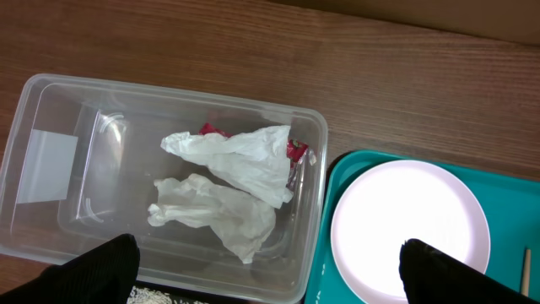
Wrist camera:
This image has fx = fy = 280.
1. How far is the small plate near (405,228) from where the fingertips are, in meters?
0.306 meters
2. The napkins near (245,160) on the left side of the tool? True or false?
true
3. What distance separates the tub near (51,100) from the camera, in meters?
0.310 meters
4. To center the gripper on the tub, go left or right?
left
